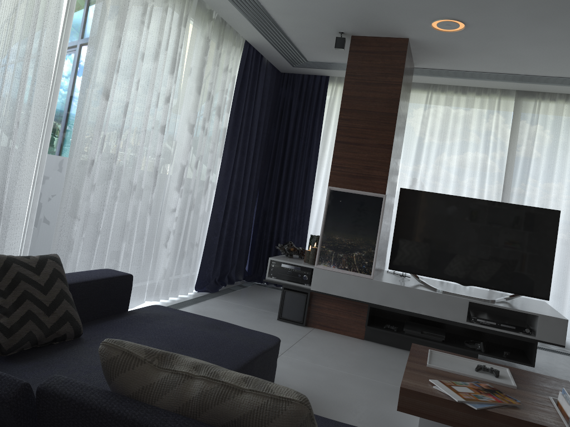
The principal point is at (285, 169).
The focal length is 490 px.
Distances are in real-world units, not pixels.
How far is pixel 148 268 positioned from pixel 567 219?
4084mm

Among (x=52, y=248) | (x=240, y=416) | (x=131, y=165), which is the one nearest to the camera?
(x=240, y=416)

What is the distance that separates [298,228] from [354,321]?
72.1 inches

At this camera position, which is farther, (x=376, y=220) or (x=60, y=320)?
(x=376, y=220)

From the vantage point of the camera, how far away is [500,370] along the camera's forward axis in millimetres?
2532

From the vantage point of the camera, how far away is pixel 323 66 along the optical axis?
5448 millimetres

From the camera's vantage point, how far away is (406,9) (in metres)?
3.60

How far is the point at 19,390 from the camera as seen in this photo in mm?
966

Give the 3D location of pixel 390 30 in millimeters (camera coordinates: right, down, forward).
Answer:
(874, -1152, 4075)

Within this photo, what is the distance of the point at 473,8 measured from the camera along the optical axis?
11.2 ft

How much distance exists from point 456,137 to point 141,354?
499 centimetres

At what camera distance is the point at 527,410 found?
203 cm

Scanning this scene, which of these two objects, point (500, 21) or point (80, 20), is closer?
point (80, 20)

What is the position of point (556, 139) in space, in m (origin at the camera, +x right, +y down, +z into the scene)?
(2.79, -0.31, 5.04)

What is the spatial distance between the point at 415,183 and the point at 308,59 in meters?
1.81

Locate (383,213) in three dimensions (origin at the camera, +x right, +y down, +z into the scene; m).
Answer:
(0.81, 0.36, 4.06)

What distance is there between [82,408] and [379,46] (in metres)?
3.83

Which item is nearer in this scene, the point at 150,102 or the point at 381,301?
the point at 150,102

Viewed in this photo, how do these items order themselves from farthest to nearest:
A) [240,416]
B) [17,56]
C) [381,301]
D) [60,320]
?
[381,301], [17,56], [60,320], [240,416]

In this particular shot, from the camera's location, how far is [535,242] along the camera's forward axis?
12.6 ft

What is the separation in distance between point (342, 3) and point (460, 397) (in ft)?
9.05

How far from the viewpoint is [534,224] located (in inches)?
152

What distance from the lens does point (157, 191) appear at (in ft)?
12.8
